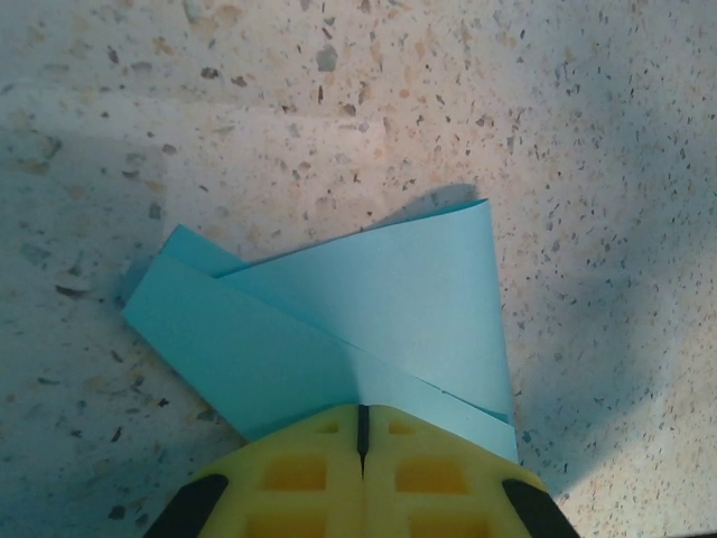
How much farther away does pixel [459, 102] sit than pixel [155, 142], in centimeters? Use a full sentence. Answer: Pixel [459, 102] is farther from the camera than pixel [155, 142] by 3.3 centimetres.
what is distance of pixel [146, 265] to the camera
(Unit: centimeters) Use a full sentence. Answer: Pixel [146, 265] is at a depth of 6.9 centimetres.
What distance is pixel [364, 257] from the camera at, in centimeters? Use a full sentence. Answer: The distance between the lens and pixel [364, 257] is 9.0 centimetres.
What is the depth value of the paper seen at [370, 303], in centimeters? Use a full sentence. Answer: From the lens, the paper seen at [370, 303] is about 9.3 centimetres away.
What depth does the camera see pixel [207, 140] at, in centimeters? Use a full sentence. Answer: The distance from the camera to pixel [207, 140] is 7.2 centimetres.
